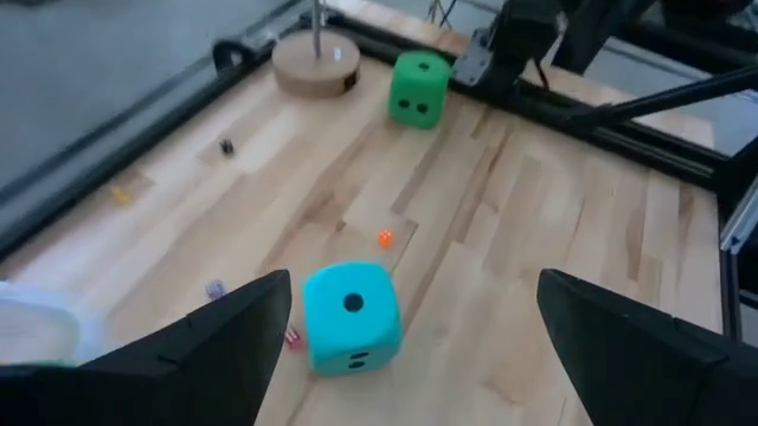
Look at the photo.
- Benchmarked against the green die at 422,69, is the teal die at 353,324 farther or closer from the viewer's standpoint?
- closer
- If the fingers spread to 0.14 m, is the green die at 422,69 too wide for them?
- no
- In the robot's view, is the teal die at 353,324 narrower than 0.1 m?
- yes
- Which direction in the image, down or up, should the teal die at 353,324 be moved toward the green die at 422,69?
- up
